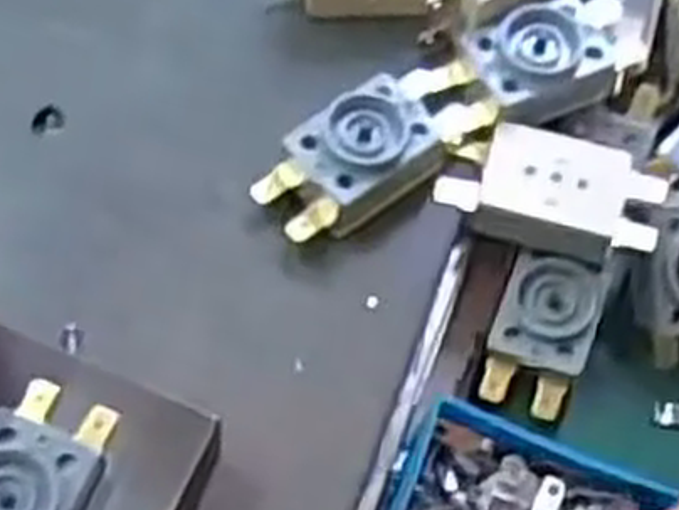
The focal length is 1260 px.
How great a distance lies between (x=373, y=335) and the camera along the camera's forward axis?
33.3 centimetres

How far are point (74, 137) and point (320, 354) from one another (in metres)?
0.10

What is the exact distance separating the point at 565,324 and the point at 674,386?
42 mm

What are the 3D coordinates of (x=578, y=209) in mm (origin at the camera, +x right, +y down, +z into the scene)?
(64, -12, 345)

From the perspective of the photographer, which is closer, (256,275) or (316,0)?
(256,275)

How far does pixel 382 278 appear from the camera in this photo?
341 mm

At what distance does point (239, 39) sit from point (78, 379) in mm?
126

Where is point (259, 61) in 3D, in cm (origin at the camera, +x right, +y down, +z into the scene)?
(-2.3, -5.6, 37.0)

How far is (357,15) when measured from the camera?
1.245 ft

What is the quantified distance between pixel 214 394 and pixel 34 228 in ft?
0.23

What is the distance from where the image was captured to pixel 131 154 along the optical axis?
1.167 feet

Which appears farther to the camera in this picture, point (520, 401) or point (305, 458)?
point (520, 401)

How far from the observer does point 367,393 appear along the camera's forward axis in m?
0.33

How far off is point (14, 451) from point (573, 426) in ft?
0.53

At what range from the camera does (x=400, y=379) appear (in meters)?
0.33

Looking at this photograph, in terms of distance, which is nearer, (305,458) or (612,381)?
(305,458)

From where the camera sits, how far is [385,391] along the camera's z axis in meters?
0.33

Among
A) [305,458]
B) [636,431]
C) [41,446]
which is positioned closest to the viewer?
[41,446]

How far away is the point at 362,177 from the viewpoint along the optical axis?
1.092ft

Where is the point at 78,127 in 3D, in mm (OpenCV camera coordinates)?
(-75, -37, 358)

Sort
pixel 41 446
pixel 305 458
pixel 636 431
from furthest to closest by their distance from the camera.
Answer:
pixel 636 431, pixel 305 458, pixel 41 446

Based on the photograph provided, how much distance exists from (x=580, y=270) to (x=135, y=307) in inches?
4.91

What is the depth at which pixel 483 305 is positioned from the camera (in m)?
0.37
